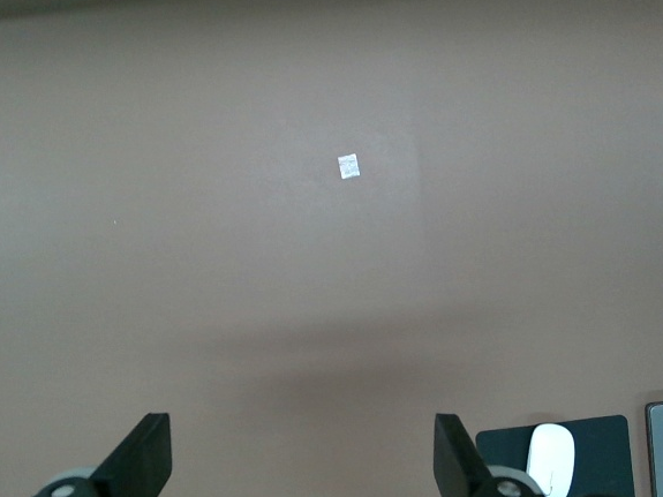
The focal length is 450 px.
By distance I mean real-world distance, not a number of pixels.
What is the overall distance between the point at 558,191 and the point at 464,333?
0.741 feet

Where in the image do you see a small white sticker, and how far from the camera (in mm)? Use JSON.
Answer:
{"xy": [349, 165], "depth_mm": 596}

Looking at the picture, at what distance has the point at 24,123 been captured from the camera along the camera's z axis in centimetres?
60.4

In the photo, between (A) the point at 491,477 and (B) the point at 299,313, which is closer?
(A) the point at 491,477

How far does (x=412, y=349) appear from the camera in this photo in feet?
1.984

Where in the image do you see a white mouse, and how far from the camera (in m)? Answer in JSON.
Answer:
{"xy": [549, 461], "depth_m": 0.595}

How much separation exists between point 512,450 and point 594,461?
0.374ft

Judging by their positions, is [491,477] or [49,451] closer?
[491,477]

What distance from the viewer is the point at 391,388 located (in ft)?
1.994

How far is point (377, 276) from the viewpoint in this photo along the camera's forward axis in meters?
0.601

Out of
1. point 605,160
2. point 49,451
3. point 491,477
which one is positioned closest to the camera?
point 491,477

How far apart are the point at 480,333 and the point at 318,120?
0.358 m

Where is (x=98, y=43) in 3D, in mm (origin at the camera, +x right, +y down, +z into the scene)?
(-311, -274, 596)

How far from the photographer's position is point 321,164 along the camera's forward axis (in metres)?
0.597

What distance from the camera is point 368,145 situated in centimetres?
59.4

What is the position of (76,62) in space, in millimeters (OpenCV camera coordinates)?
(-342, -249, 598)

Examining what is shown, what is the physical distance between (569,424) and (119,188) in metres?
0.694

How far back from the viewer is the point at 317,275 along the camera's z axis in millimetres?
603

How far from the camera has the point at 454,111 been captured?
588mm
